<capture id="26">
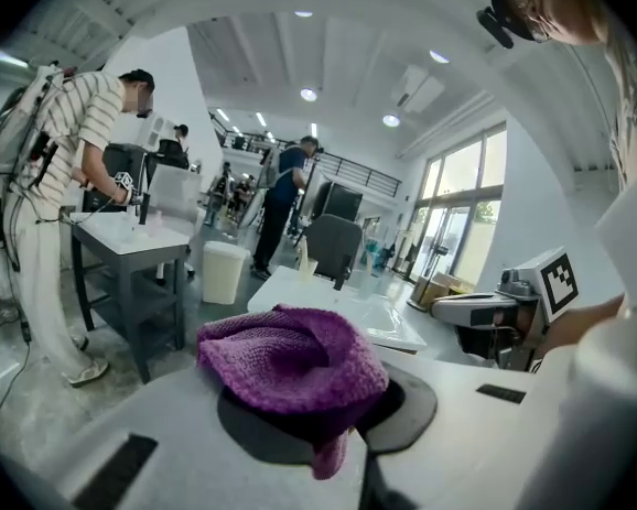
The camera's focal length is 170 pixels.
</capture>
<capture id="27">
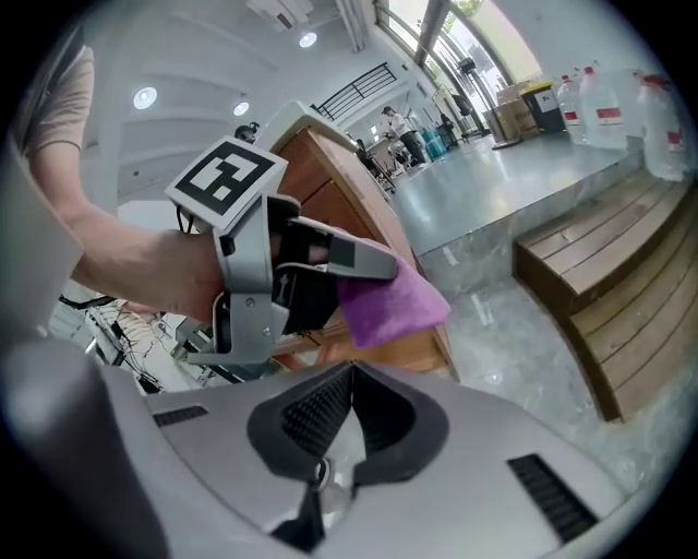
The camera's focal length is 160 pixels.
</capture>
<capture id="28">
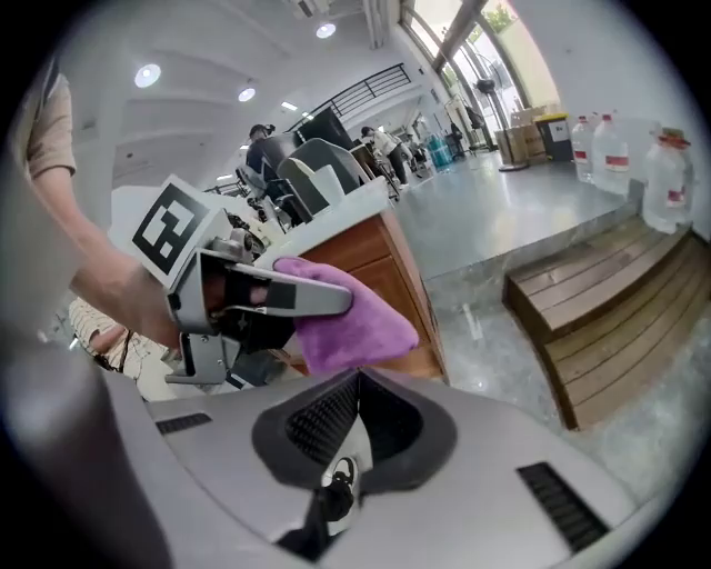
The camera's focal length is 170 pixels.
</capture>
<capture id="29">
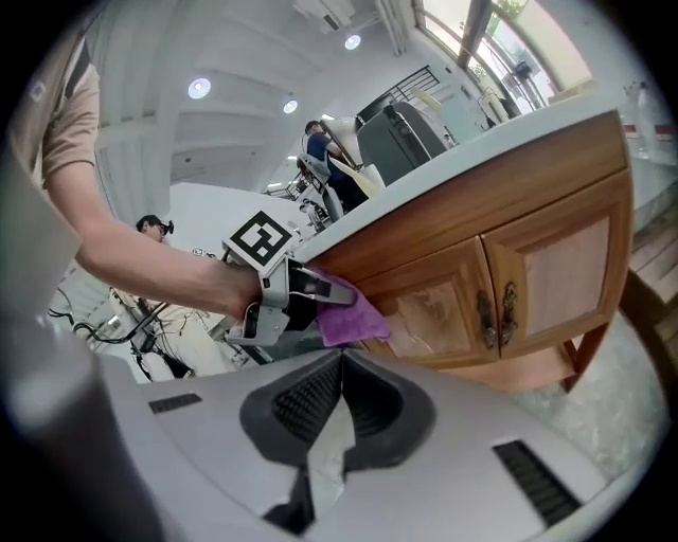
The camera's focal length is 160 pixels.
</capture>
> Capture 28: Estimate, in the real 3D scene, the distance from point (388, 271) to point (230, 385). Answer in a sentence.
The real-world distance between point (388, 271) and point (230, 385) is approximately 2.08 meters.
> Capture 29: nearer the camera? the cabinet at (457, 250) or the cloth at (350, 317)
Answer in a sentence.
Measured from the camera, the closer of the cabinet at (457, 250) and the cloth at (350, 317) is the cabinet.
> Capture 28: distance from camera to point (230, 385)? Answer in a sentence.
Looking through the camera, point (230, 385) is about 1.39 meters away.
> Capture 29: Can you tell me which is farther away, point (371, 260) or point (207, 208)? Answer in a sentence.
Comparing how far point (371, 260) and point (207, 208) are from the camera, the farther is point (207, 208).
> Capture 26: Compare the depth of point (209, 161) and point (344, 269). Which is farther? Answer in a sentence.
Comparing point (209, 161) with point (344, 269), the object at greater depth is point (209, 161).
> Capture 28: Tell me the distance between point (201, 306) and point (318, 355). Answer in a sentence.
Going straight from point (201, 306) to point (318, 355) covers 0.11 meters.
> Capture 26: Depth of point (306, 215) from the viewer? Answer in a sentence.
Looking through the camera, point (306, 215) is about 1.54 meters away.
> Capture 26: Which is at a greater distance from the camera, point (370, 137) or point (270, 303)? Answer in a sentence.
For point (370, 137) versus point (270, 303), the deeper object is point (370, 137).
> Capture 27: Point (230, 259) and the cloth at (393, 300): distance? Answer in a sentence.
distance from point (230, 259) to the cloth at (393, 300) is roughly 0.14 meters
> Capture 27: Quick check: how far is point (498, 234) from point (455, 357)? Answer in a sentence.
Measured in 3D, the distance from point (498, 234) to point (455, 357) is 0.52 meters.
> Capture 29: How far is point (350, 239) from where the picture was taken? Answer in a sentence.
The photo places point (350, 239) at a depth of 0.24 meters.
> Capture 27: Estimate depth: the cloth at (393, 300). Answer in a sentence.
The cloth at (393, 300) appears at a camera distance of 0.15 meters.
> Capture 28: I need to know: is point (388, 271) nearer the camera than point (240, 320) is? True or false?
false
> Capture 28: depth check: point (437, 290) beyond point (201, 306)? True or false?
true
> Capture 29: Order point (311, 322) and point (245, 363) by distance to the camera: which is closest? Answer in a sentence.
Comparing point (311, 322) with point (245, 363), the nearer to the camera is point (311, 322).
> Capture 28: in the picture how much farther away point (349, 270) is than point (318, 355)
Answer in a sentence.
Compared with point (318, 355), point (349, 270) is farther from the lens by 0.15 meters.
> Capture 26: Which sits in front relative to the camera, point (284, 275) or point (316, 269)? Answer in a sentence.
Of point (284, 275) and point (316, 269), the lower depth value goes to point (284, 275).
